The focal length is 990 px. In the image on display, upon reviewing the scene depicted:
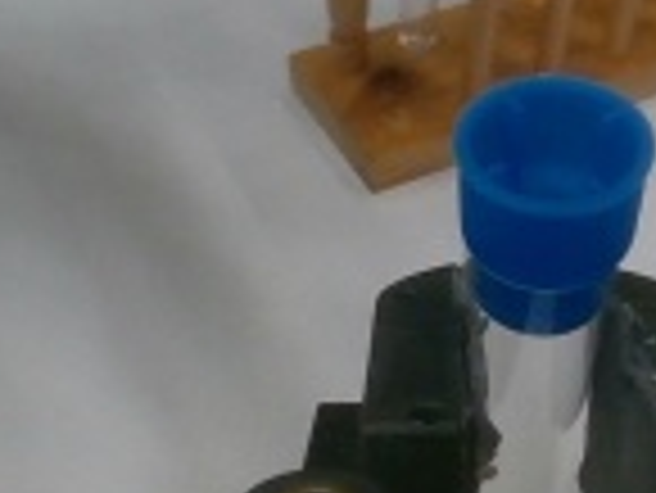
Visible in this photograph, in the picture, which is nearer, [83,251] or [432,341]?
[432,341]

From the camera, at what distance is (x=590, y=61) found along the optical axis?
0.35m

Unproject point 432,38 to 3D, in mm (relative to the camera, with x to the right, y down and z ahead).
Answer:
(39, -76, 363)

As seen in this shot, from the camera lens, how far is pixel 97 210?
13.10 inches

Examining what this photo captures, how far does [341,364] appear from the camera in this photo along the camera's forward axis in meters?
0.28

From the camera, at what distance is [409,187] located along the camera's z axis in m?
0.33

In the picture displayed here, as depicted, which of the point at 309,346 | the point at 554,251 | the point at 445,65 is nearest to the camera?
the point at 554,251

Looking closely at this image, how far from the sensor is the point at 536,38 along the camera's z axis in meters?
0.34

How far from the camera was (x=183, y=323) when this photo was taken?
0.969ft

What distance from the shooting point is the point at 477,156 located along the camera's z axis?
6.8 cm

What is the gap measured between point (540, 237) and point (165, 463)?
210 millimetres

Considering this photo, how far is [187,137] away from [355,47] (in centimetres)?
6.7

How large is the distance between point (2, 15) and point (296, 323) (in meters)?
0.21

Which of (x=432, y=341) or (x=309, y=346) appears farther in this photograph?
(x=309, y=346)

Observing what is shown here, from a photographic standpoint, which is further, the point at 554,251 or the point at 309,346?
the point at 309,346

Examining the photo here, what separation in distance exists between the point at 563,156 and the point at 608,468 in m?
0.03

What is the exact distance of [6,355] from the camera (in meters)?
0.29

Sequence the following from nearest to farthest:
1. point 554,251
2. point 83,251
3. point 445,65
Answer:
point 554,251, point 83,251, point 445,65

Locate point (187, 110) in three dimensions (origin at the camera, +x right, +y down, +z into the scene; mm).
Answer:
(-50, -49, 369)

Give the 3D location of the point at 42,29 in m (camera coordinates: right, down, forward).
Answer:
(-0.112, -0.086, 0.411)

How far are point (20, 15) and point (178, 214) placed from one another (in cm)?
14.3

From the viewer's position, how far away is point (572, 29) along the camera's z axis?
1.199 feet
